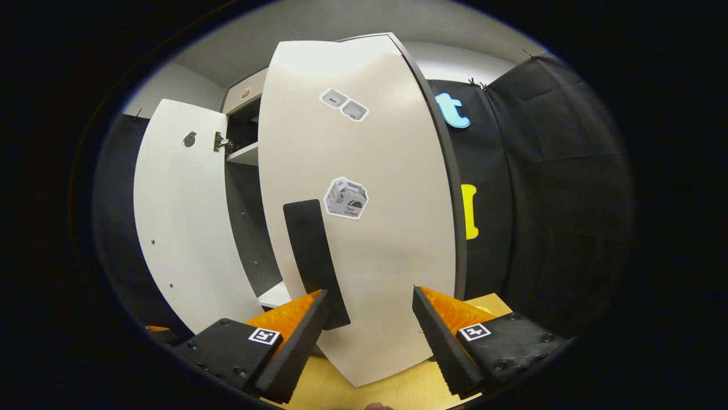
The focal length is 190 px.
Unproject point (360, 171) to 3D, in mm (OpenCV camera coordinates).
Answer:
(-7, -62, 259)

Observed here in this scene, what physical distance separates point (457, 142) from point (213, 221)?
44.09 inches

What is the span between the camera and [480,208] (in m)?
0.865

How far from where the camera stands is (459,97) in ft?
2.786

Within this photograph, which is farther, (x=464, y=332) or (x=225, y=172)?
(x=225, y=172)

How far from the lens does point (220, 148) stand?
334 mm

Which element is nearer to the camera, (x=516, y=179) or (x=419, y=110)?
(x=419, y=110)

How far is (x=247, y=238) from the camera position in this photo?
430 millimetres

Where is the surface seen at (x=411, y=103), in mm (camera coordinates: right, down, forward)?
(77, -202, 251)

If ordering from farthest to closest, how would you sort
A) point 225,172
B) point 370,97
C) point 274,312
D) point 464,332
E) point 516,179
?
1. point 516,179
2. point 225,172
3. point 370,97
4. point 274,312
5. point 464,332

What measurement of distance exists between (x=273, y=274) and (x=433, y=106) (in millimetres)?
659

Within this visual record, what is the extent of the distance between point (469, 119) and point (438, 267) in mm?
1053

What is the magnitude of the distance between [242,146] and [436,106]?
1.708ft

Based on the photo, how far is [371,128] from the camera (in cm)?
25.4

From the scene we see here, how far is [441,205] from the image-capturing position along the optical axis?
0.262 metres

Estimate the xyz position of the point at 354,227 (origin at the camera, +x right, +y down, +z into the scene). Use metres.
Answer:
(-0.016, 0.030, 0.266)

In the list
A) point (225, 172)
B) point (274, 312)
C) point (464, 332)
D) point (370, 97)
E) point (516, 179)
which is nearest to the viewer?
point (464, 332)

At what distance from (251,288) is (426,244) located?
455 mm

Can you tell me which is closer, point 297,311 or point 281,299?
point 297,311

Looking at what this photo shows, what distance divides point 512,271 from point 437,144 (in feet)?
3.753

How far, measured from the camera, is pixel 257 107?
37.7 centimetres

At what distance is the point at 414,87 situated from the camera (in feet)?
0.818

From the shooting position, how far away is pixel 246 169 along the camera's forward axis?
458 mm
